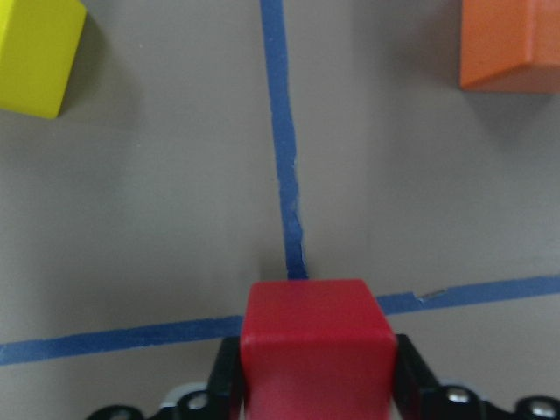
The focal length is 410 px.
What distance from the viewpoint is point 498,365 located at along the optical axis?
7.88 inches

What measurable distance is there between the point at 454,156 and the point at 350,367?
0.360 ft

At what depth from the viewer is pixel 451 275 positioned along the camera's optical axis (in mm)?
194

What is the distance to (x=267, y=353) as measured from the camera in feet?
0.441

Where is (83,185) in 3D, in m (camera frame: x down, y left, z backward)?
(-0.011, 0.087, -0.178)

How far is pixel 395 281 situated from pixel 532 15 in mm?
118

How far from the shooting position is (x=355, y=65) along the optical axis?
7.12 inches

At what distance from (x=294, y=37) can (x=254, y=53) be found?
1.9 cm

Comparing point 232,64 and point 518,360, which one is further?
point 518,360

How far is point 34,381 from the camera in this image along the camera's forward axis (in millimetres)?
185

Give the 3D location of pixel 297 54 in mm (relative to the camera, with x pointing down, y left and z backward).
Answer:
(-69, -6, -179)

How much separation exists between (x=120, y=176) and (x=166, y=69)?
0.051 metres

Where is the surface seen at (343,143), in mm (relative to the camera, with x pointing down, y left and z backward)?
(-31, -28, -184)

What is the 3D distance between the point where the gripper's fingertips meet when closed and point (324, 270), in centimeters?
4.2

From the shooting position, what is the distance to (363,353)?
0.136 meters

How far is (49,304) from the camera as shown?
0.598 ft

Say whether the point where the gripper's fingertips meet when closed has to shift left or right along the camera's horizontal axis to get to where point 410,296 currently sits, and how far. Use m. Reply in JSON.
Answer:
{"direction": "right", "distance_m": 0.049}

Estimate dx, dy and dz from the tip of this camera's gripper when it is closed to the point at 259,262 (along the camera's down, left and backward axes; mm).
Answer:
(-34, 23, -26)

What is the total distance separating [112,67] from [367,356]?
154 mm

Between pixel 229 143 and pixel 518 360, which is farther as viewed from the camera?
pixel 518 360

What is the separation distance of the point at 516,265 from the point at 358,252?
0.078 metres

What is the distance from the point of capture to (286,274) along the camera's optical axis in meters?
0.188

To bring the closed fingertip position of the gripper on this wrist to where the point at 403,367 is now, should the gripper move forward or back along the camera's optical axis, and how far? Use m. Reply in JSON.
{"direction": "back", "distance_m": 0.029}

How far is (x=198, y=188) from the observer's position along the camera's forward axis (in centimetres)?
18.2
